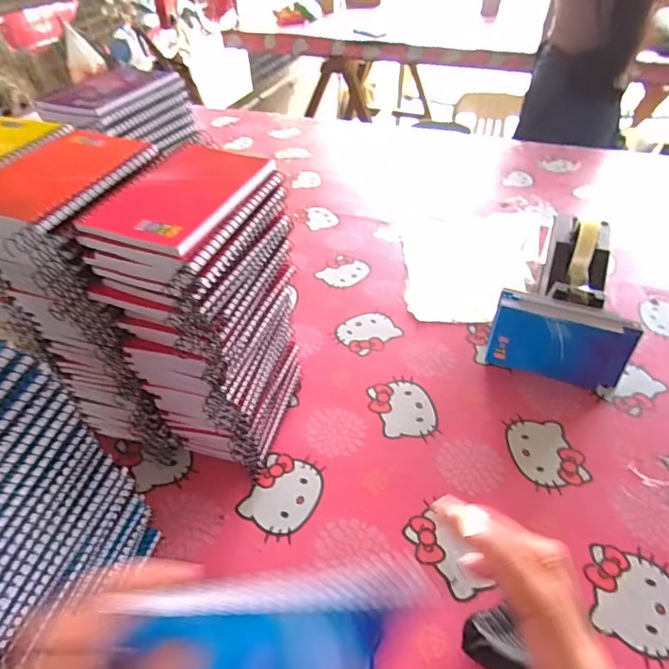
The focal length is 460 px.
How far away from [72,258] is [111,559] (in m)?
0.233

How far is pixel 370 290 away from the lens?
0.688 m

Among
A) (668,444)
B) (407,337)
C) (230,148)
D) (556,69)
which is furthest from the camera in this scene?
(556,69)

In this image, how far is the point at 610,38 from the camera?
4.322 feet

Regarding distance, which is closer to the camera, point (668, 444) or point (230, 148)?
point (668, 444)

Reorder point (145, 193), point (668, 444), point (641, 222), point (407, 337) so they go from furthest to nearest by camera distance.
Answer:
point (641, 222), point (407, 337), point (668, 444), point (145, 193)

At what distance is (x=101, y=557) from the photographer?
0.352 metres

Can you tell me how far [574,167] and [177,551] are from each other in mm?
1031

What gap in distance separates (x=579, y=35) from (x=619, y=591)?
158.6 cm

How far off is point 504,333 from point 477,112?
7.197ft

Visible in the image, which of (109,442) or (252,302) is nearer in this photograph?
(252,302)

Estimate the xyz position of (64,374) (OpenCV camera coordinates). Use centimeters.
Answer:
(-25.8, 3.8, 44.0)

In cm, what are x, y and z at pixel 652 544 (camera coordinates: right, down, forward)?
(28.9, 19.1, 41.8)

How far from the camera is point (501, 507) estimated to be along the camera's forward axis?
17.60 inches

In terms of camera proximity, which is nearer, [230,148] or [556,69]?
[230,148]

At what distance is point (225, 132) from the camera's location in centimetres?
115.2

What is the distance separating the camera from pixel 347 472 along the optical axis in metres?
0.478

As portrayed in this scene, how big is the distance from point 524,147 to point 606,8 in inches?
23.32

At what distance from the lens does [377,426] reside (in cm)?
51.5

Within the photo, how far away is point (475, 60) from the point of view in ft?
5.496

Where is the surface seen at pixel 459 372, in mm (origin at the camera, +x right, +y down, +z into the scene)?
(156, 48, 572)

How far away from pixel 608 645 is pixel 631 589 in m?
0.052

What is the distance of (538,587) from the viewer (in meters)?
0.176
